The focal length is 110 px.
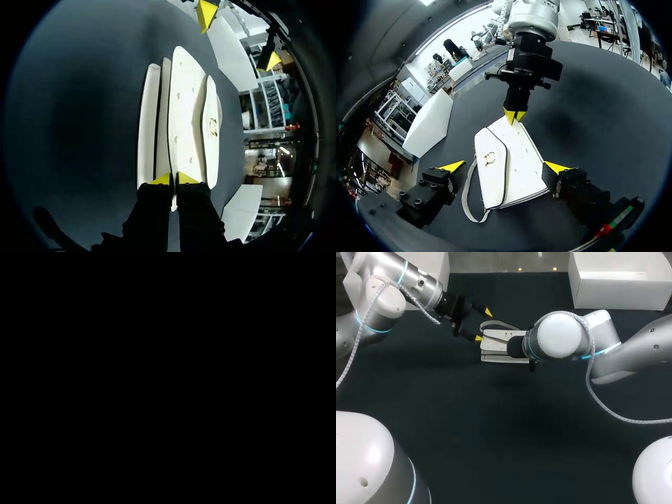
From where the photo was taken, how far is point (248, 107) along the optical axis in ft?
7.769

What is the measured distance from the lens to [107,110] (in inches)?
4.50

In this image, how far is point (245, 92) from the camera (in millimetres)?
2461

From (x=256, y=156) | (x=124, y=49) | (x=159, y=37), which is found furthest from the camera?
(x=256, y=156)

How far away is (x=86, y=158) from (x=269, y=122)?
2.738m

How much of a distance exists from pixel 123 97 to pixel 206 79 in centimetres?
13.1

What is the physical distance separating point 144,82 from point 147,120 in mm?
59

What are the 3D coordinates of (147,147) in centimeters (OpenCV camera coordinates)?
(-3.4, 2.3, 14.4)

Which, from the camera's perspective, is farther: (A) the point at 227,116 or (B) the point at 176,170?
(A) the point at 227,116

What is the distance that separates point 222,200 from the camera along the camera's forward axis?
0.318 metres

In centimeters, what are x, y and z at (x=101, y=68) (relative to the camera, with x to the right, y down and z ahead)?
(-9.4, -8.1, 10.6)

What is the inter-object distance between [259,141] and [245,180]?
187.4 cm

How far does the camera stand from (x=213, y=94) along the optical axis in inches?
6.82

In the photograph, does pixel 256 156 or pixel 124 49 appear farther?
pixel 256 156

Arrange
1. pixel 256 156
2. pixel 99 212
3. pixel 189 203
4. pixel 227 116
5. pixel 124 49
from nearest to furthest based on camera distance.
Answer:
pixel 189 203
pixel 99 212
pixel 124 49
pixel 227 116
pixel 256 156

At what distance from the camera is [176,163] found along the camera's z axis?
108 millimetres

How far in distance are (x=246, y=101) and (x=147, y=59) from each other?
310.2 cm

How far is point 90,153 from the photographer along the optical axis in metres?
0.095

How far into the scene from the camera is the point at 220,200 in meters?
0.305

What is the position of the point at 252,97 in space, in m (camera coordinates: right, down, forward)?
(1.876, -0.777, 2.080)

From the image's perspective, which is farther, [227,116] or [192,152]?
[227,116]

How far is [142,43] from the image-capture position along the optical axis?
0.150 meters

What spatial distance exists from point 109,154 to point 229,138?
38.0cm
